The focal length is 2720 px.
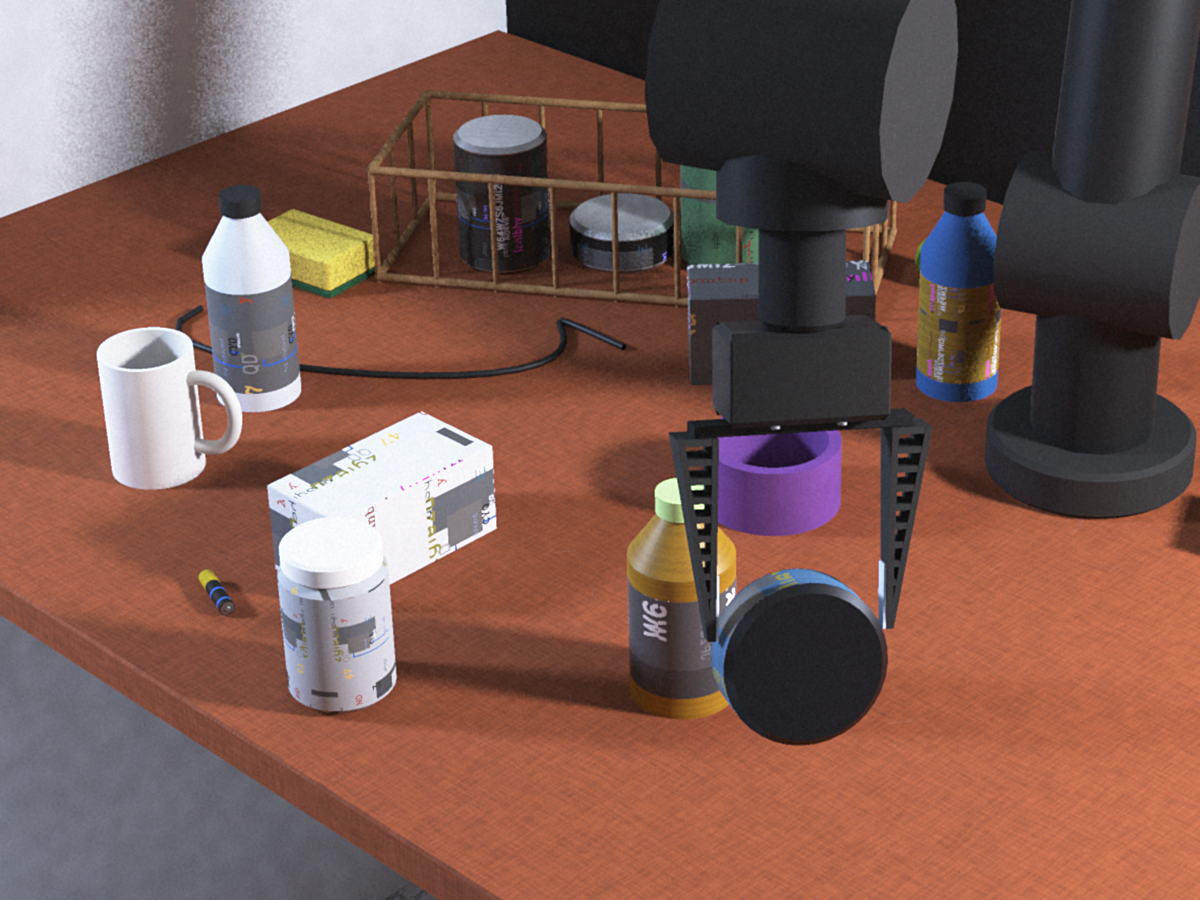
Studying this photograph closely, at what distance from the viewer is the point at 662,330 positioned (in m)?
2.08

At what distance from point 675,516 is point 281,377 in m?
0.49

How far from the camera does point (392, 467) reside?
1.78 m

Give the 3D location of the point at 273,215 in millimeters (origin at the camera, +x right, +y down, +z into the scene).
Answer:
(-274, -197, 2286)

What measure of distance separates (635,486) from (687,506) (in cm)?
55.1

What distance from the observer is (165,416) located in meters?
1.87

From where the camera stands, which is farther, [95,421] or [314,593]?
[95,421]

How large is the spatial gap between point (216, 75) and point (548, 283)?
0.44m

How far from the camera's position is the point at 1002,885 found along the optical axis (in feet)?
4.91

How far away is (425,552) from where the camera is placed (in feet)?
5.88

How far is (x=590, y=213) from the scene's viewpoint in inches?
86.21

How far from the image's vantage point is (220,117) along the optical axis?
2432 millimetres

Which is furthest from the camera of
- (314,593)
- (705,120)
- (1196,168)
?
(1196,168)

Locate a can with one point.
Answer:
(634, 233)

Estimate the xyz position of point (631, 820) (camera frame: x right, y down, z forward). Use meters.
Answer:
(0.018, 0.212, 1.556)

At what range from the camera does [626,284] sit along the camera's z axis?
2155 millimetres

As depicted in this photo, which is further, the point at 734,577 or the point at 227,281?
the point at 227,281

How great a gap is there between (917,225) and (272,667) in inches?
30.67
